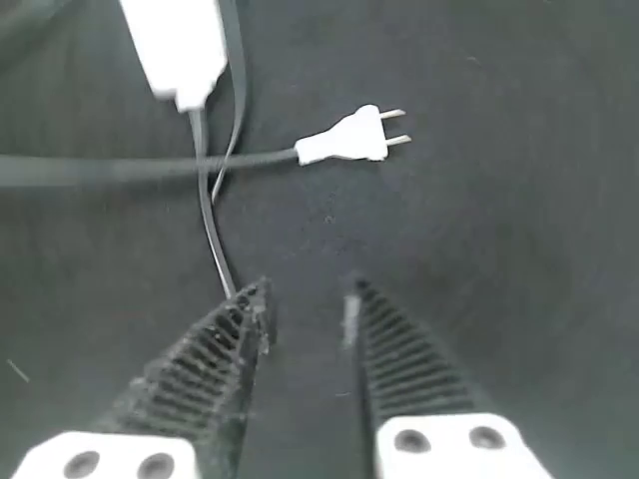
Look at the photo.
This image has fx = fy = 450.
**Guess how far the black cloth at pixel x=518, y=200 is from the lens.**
0.242 meters

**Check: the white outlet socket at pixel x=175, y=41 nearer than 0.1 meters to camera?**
no

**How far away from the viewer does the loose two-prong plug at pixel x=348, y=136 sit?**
0.218 meters

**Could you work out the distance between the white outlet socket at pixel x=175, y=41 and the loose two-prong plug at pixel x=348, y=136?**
0.087 meters

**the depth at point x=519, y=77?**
0.237 meters

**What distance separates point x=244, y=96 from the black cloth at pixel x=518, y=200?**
0.151 meters

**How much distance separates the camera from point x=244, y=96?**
0.206 meters

